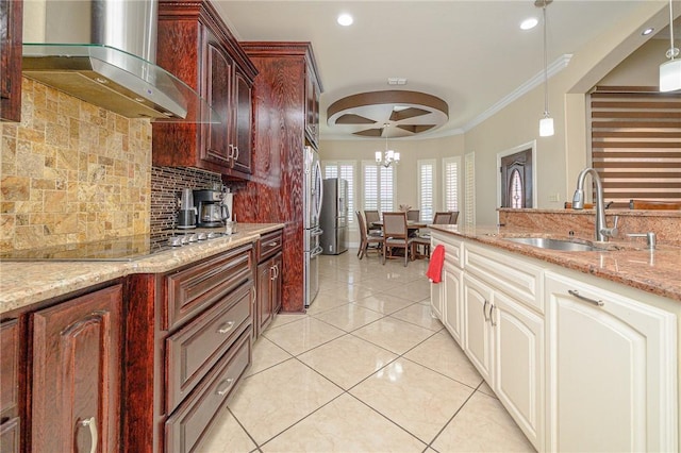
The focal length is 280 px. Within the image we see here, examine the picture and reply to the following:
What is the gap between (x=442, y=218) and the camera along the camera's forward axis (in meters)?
5.79

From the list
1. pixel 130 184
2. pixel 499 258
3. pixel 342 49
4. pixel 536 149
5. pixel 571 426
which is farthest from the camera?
pixel 536 149

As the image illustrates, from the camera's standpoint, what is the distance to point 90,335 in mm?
727

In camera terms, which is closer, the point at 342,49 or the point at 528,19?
the point at 528,19

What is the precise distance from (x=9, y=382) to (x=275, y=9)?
3072 millimetres

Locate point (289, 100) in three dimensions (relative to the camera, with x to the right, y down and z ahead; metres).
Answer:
(-0.51, -1.27, 2.82)

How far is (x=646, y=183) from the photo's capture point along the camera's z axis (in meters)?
3.58

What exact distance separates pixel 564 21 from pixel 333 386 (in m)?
3.93

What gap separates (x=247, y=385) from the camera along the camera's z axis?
1.65 metres

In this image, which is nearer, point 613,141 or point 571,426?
point 571,426

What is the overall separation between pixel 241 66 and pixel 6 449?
8.57 feet

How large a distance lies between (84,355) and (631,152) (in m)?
5.41

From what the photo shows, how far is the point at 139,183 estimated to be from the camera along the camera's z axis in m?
1.74

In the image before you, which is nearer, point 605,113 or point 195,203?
point 195,203

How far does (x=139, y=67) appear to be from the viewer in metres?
1.11

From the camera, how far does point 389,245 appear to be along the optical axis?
208 inches

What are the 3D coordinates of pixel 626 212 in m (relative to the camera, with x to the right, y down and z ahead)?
(1.54, -0.08, 1.50)

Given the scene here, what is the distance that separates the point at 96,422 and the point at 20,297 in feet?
1.45

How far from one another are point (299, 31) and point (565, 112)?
3.41 m

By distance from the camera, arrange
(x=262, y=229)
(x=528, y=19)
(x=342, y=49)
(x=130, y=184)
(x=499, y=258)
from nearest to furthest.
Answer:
1. (x=499, y=258)
2. (x=130, y=184)
3. (x=262, y=229)
4. (x=528, y=19)
5. (x=342, y=49)

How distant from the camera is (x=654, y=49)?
345 centimetres

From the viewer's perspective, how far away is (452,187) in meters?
6.88

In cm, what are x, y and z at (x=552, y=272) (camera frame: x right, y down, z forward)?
(79, 17, 104)
